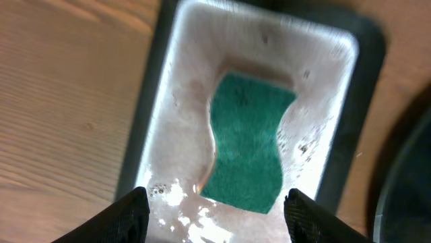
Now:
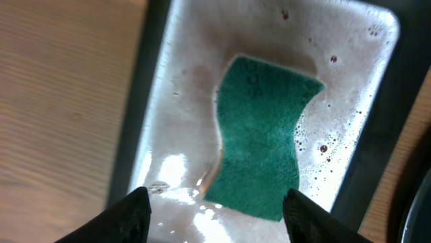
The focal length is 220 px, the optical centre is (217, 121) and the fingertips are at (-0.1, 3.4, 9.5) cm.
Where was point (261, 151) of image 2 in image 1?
[249, 151]
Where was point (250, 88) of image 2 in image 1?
[237, 98]
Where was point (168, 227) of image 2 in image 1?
[169, 224]
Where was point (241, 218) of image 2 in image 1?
[233, 215]
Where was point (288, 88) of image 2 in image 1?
[269, 97]
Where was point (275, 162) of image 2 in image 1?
[261, 160]
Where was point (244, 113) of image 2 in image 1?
[233, 119]
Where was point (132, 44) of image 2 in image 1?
[139, 64]
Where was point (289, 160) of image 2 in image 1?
[273, 159]
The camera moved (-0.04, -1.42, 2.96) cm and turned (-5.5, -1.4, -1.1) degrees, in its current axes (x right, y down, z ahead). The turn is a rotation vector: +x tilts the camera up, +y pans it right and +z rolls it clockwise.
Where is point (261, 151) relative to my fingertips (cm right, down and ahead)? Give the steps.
In image 1: (249, 151)
Lens distortion: small
With the camera's turn undone = (249, 151) rotated by (5.5, 1.4, 1.1) degrees = (254, 130)
Parallax in y = 130 − 151 = -21 px
Pixels from centre = 130 − 121 = 9 px
Depth = (focal length × move down − pixels from centre × move ahead) / parallax = (220 × (-1.42) − 9 × 2.96) / (-21) = (-312.4 − 26.64) / (-21) = -339.04 / (-21) = 16.1 cm
Right of the camera = (x − centre x) × depth / focal length = (261 − 217) × 16.1 / 220 = 3.2 cm
Down from the camera = (y − centre y) × depth / focal length = (151 − 121) × 16.1 / 220 = 2.2 cm
Offset = (right, down, depth) − fingertips = (3.2, 2.2, 16.1) − (-0.1, 3.4, 9.5) = (3.3, -1.2, 6.6) cm
Between the fingers? no
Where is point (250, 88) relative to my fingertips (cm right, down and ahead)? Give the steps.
In image 1: (237, 98)
Lens distortion: small
With the camera's turn undone = (237, 98) rotated by (5.5, 1.4, 1.1) degrees = (243, 77)
Parallax in y = 77 − 88 = -11 px
Pixels from centre = 77 − 121 = -44 px
Depth = (focal length × move down − pixels from centre × move ahead) / parallax = (220 × (-1.42) − (-44) × 2.96) / (-11) = (-312.4 − (-130.24)) / (-11) = -182.16 / (-11) = 16.6 cm
Right of the camera = (x − centre x) × depth / focal length = (250 − 217) × 16.6 / 220 = 2.5 cm
Down from the camera = (y − centre y) × depth / focal length = (88 − 121) × 16.6 / 220 = -2.5 cm
Offset = (right, down, depth) − fingertips = (2.5, -2.5, 16.6) − (-0.1, 3.4, 9.5) = (2.6, -5.9, 7.1) cm
Between the fingers? no
